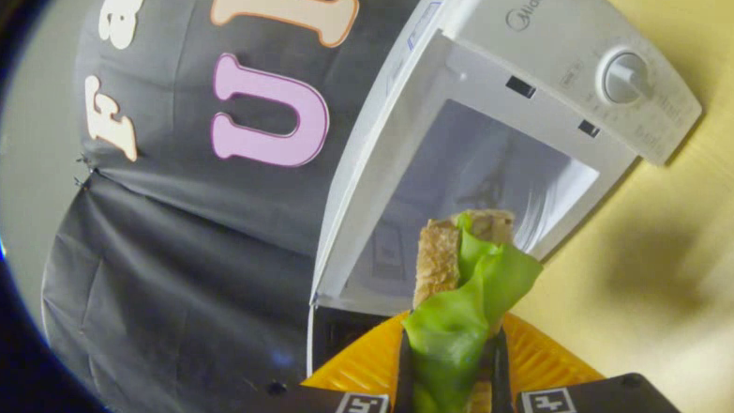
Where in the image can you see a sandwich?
(465, 285)

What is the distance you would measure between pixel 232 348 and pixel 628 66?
1.111 m

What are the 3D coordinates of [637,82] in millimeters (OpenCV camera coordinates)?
(172, -94, 118)

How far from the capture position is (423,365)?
93 millimetres

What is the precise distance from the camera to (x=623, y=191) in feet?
0.750

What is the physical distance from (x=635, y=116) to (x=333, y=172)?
64.8 centimetres

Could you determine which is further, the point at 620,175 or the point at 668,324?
the point at 620,175

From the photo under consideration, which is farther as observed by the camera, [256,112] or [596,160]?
[256,112]

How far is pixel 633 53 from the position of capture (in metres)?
0.108

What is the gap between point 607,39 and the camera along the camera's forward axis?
0.355 ft

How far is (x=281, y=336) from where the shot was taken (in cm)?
77.6

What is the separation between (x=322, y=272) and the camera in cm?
32.8

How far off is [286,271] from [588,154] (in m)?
0.866

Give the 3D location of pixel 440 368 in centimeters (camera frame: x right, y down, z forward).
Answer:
(2.1, 6.6, 9.0)

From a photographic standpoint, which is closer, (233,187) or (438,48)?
(438,48)

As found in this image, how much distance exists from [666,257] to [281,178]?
0.774 meters

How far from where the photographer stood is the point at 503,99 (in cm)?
17.5

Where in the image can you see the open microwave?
[501,126]

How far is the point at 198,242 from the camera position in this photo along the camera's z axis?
83.3 centimetres
